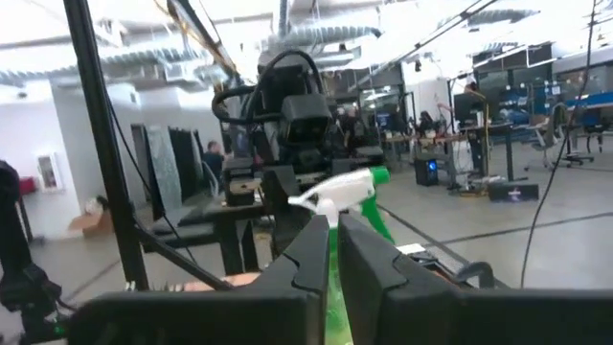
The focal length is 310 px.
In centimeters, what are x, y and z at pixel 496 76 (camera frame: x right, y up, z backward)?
(334.4, 170.6, -532.9)

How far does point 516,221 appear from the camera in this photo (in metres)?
3.256

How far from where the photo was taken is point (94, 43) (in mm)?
669

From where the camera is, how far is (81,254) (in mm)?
4322

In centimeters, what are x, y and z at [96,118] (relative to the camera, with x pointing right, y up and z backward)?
(-45.5, 12.3, -67.3)

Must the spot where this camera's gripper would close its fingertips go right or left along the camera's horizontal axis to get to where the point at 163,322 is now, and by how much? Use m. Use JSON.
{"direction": "left", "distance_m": 0.027}

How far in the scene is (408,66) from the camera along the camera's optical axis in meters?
5.704

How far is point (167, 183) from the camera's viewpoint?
509.7cm

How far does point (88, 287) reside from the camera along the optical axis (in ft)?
10.436

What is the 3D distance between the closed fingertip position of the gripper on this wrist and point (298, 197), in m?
0.183

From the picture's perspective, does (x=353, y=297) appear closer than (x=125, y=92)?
Yes

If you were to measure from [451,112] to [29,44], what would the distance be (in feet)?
20.870

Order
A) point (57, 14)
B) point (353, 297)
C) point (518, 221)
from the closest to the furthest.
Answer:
point (353, 297) → point (518, 221) → point (57, 14)

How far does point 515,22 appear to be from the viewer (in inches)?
204.16

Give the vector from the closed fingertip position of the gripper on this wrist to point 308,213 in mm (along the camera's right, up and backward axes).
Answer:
(-6, -18, -187)

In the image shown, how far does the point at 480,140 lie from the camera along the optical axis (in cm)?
428.9

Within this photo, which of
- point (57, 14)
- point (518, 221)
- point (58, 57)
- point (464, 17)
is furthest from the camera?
point (464, 17)

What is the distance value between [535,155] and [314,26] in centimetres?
453.4

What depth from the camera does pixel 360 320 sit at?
8.1cm

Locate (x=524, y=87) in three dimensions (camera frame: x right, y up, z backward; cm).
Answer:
(375.8, 148.0, -522.8)

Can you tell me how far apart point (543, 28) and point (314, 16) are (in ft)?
12.613

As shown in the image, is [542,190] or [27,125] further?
[27,125]

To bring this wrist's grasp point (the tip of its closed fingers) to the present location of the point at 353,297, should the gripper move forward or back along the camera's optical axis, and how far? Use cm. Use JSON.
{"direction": "back", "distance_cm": 2.3}

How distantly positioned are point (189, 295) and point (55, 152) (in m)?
6.394

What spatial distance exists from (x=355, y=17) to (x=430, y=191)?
3.098 m

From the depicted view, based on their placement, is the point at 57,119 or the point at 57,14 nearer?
the point at 57,14

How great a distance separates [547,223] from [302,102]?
3732 mm
